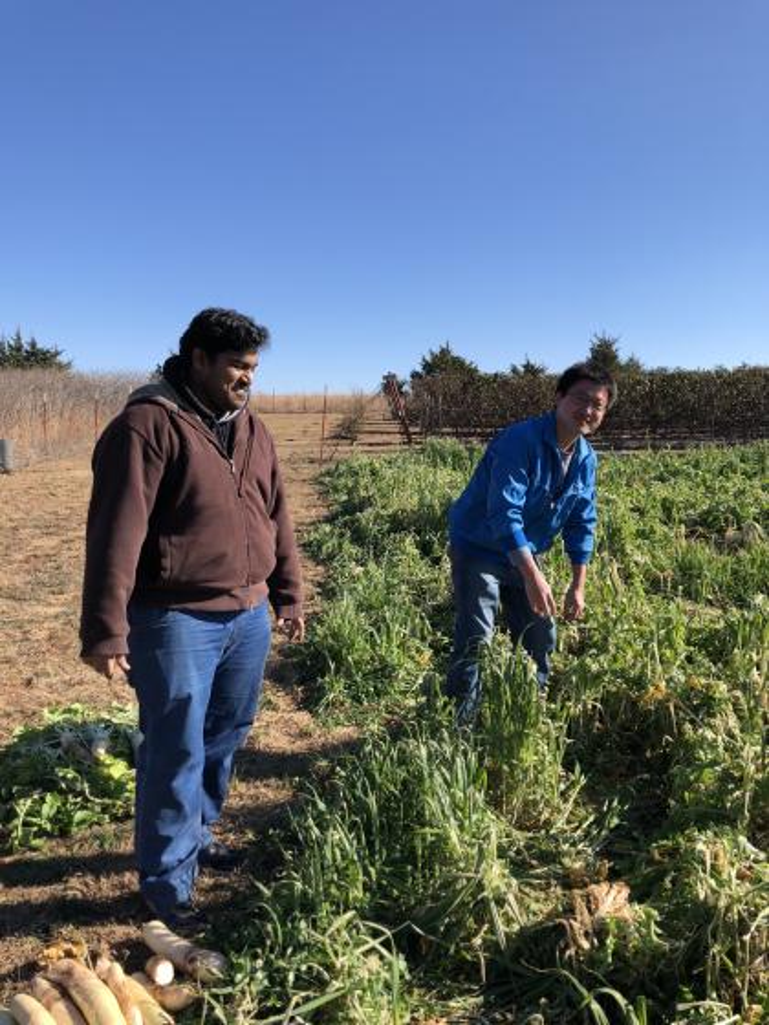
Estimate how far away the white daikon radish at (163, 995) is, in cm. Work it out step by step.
Edges: (129, 978), (196, 996)
Physical size ~ 18.0 cm
Size in pixels = sqrt((196 - 129)**2 + (996 - 978)**2) = 69 px
Focal length ~ 790 px
Depth = focal length * physical size / size in pixels = 790 * 18.0 / 69 = 206.1 cm
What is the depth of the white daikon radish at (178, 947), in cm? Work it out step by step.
Edges: (141, 929), (224, 975)
Physical size ~ 26.4 cm
Size in pixels = sqrt((224 - 141)**2 + (975 - 929)**2) = 95 px
Depth = focal length * physical size / size in pixels = 790 * 26.4 / 95 = 219.5 cm
